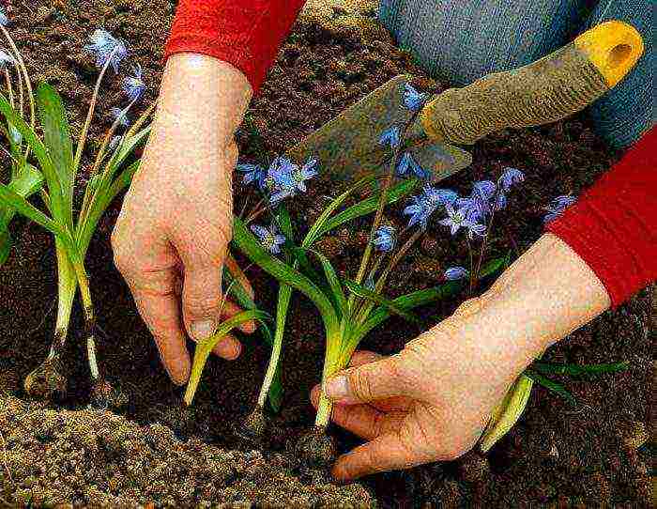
From where the picture was taken, the blue flower cluster at x=464, y=206 is about 744 mm away.
The z-distance from the camera to the garden trowel is 667 mm.
The young plant at x=372, y=275 is at a depth of 739 mm.
